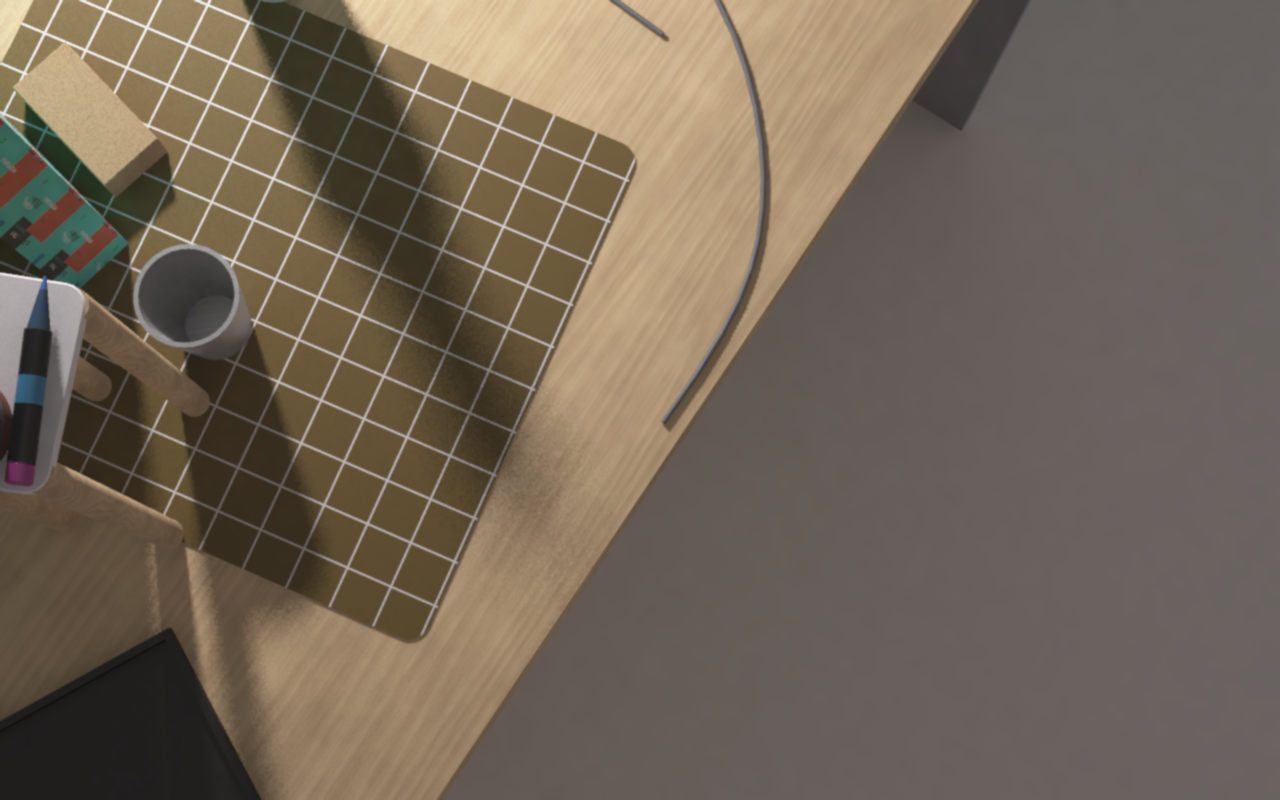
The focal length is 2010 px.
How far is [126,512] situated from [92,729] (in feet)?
0.66

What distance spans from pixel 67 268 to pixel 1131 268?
1303 millimetres

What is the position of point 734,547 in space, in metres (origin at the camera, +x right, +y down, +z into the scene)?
(0.103, 0.160, 2.182)

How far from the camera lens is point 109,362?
4.435 feet

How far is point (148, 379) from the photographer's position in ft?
3.97

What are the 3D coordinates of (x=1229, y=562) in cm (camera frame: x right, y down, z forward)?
(64.0, 17.6, 217.8)

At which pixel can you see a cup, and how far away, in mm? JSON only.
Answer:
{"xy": [193, 302], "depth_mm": 1351}

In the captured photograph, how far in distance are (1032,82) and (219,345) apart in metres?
1.26

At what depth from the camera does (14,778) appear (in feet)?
4.28

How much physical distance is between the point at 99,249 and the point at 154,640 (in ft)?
0.86

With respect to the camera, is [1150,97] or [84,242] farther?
[1150,97]

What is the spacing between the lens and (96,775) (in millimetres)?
1303

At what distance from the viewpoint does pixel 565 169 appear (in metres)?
1.37

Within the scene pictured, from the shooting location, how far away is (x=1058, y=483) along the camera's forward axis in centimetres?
219.3

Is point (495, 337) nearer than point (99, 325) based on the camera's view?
No

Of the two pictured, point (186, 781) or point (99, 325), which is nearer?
point (99, 325)

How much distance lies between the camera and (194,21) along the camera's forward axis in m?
1.39

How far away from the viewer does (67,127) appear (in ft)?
4.42
